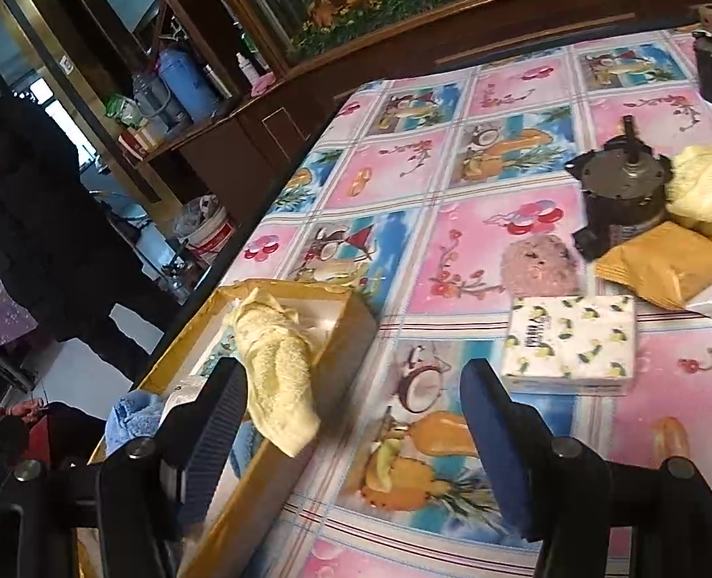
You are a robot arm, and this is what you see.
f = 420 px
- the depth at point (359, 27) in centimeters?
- 118.9 cm.
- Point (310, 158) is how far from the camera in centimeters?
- 55.2 cm.
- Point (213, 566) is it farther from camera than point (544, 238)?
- Nope.
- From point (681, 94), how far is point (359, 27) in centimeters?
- 116.7 cm.
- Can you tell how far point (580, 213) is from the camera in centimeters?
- 27.7 cm.
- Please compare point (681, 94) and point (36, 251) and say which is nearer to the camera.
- Point (681, 94).
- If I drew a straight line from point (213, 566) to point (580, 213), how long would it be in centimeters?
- 33.8 cm.
